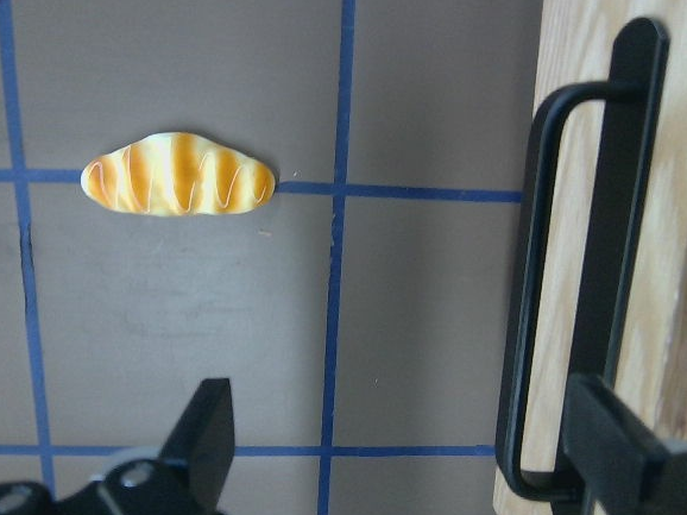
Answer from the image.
Looking at this photo, what's the depth of the spot at pixel (52, 433)?
Answer:
48.2 cm from the camera.
Now determine: the handle seen at (587, 267) or the spot at pixel (275, 54), which is farther from the camera?
Answer:
My answer is the spot at pixel (275, 54).
I need to know: is the spot at pixel (281, 453) over 20 cm from the camera?
Answer:
yes
depth of the spot at pixel (460, 427)
Answer:
Roughly 50.6 cm.
What's the spatial distance between the handle seen at (587, 267) and the spot at pixel (460, 427)?
Answer:
Somewhere around 31.0 cm.
Let me know the depth of the spot at pixel (171, 234).
Answer:
44.1 cm, roughly.
